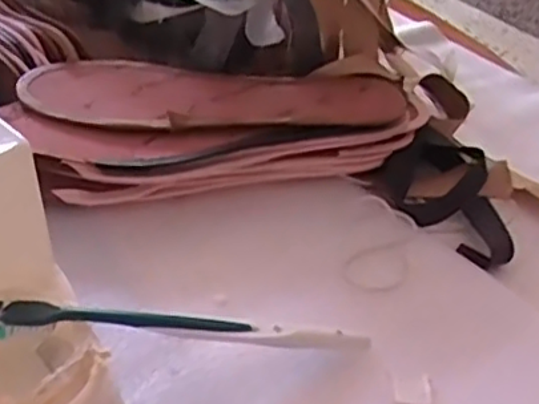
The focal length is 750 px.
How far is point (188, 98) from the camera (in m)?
0.488
